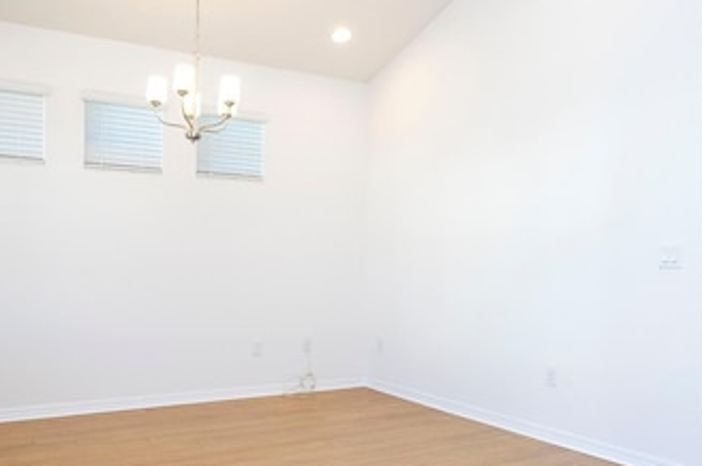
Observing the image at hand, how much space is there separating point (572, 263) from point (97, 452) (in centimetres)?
314

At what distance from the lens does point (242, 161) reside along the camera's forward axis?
201 inches

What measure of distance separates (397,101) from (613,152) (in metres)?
2.33

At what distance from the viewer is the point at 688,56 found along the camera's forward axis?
313 centimetres

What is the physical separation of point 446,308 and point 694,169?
6.94 ft

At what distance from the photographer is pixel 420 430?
157 inches

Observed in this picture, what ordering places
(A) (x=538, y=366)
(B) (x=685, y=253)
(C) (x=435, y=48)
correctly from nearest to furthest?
(B) (x=685, y=253)
(A) (x=538, y=366)
(C) (x=435, y=48)

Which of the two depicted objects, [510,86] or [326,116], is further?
[326,116]

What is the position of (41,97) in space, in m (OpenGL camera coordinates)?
(-2.32, 1.00, -4.38)

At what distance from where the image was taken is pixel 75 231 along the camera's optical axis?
4406 millimetres

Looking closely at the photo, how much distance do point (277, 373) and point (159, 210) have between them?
1.74 m

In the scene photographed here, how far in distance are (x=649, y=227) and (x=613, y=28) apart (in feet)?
3.89

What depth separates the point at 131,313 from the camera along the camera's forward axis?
4.56 m

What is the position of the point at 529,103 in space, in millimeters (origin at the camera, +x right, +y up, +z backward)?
(1201, 862, -4060)

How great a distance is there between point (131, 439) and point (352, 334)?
240 centimetres

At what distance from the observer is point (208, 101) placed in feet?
16.5

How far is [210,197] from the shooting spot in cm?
493

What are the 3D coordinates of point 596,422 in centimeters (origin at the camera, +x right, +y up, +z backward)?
(146, -114, -348)

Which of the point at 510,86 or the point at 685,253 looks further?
the point at 510,86

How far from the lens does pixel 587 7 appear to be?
368 centimetres

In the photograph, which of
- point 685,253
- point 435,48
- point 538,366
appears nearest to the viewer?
point 685,253

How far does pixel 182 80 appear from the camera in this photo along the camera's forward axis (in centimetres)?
325

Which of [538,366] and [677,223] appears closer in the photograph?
[677,223]
